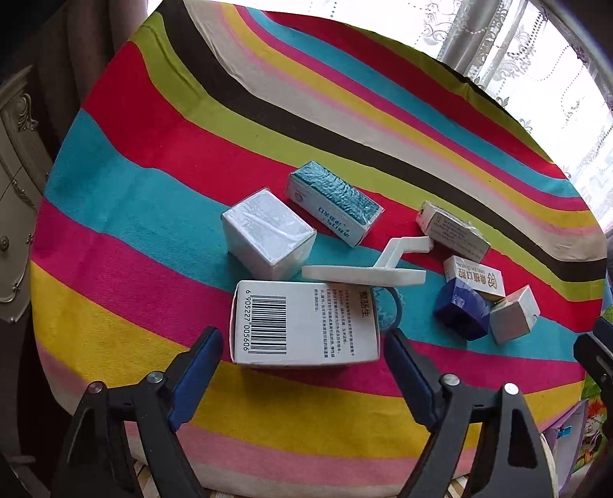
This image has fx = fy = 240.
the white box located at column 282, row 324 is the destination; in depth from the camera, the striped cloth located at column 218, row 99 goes closer
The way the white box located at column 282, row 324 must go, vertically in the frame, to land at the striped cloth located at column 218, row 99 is up.
